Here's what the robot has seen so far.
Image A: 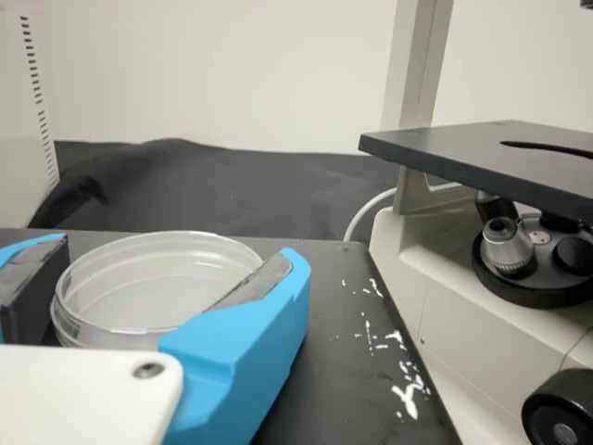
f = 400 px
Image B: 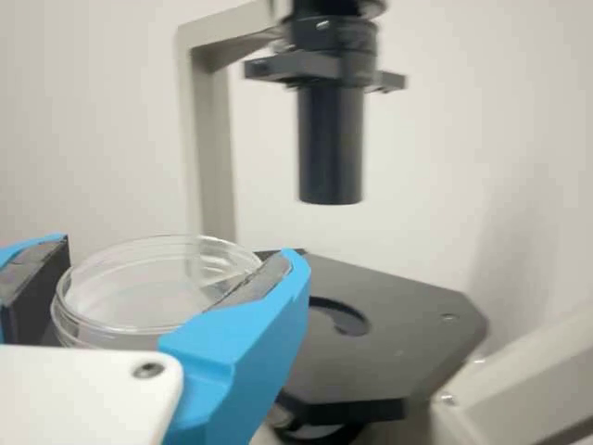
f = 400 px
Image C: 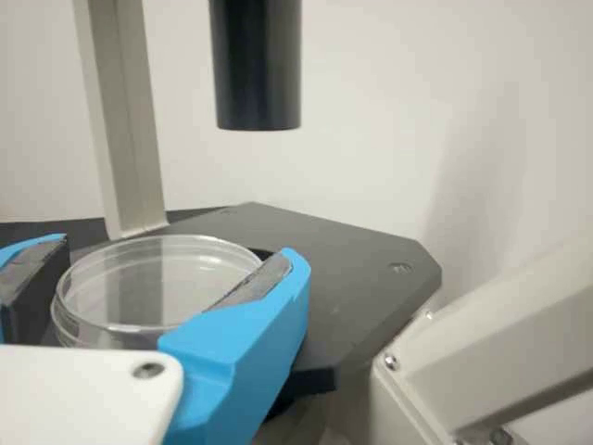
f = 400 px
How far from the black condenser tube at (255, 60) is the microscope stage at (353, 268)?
4.7 in
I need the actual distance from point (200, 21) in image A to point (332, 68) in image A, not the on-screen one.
12.4 in
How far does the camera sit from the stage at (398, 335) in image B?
9.5 in
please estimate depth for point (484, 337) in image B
9.8 in
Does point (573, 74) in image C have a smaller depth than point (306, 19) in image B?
nope
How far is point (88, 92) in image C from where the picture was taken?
11.2 in
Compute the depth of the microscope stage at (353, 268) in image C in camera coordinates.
8.8 in
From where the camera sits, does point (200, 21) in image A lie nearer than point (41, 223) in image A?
nope
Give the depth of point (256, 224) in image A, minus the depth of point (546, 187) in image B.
9.8 in
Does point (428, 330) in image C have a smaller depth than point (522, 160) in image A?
yep
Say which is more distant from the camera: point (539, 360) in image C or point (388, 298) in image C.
point (388, 298) in image C
